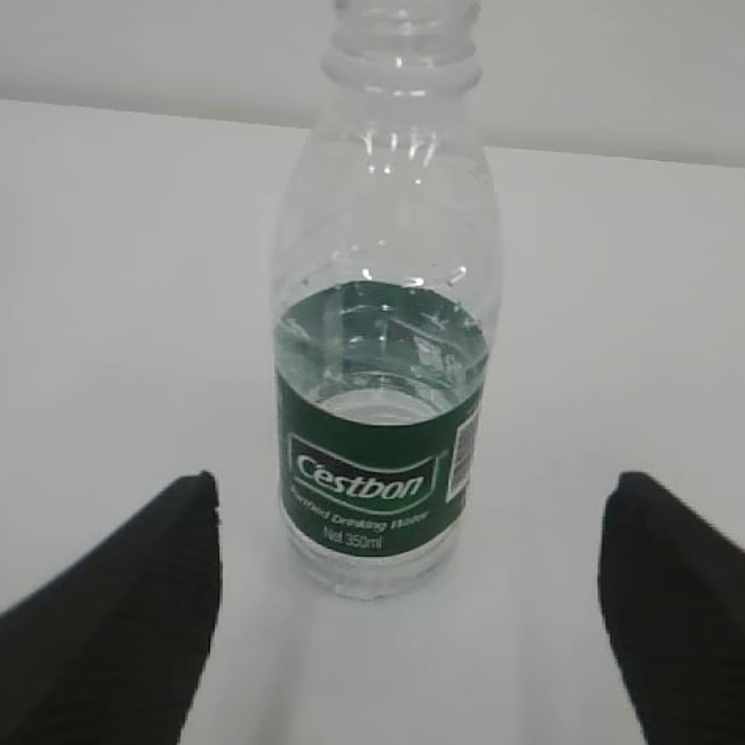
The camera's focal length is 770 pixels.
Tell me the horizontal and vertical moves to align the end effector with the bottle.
0.3 cm to the left, 2.1 cm up
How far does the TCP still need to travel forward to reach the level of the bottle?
6.9 cm
